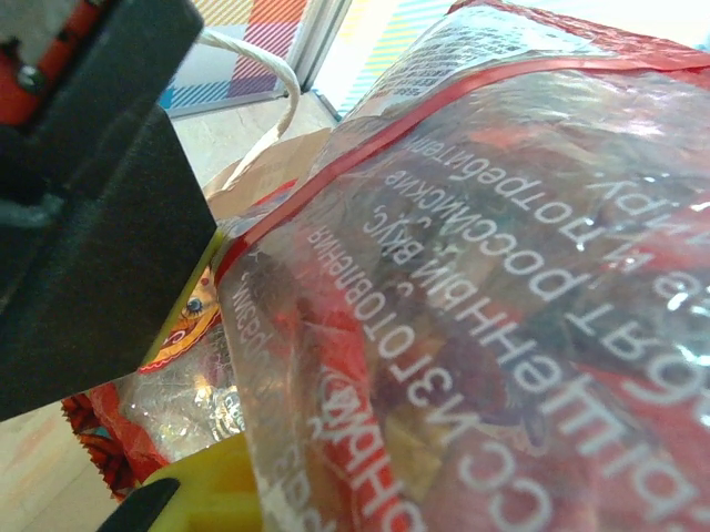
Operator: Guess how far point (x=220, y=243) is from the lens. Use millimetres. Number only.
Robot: 100
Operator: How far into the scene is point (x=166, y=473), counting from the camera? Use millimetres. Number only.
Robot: 65
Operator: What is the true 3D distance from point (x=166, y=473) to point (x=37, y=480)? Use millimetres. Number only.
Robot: 330
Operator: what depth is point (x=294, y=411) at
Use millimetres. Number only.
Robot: 60
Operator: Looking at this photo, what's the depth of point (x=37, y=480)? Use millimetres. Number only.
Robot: 304
